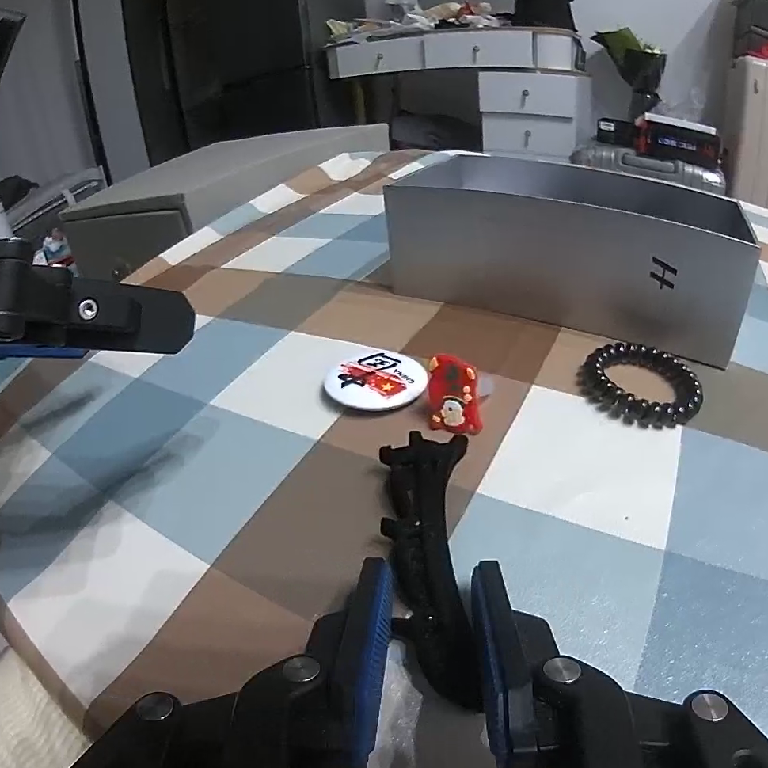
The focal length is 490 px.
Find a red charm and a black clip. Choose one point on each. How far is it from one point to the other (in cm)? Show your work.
Red charm: pixel (454, 392), depth: about 17.4 cm
Black clip: pixel (425, 525), depth: about 14.1 cm
Difference in the image plane: about 4.4 cm
Depth difference = 17.4 - 14.1 = 3.3 cm
Total distance = sqrt(difference in the image plane^2 + depth difference^2) = sqrt(4.4^2 + 3.3^2) = 5.5 cm
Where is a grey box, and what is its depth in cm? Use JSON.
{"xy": [568, 260], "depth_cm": 20.7}
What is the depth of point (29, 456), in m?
0.185
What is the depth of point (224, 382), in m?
0.214
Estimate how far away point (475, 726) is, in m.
0.105
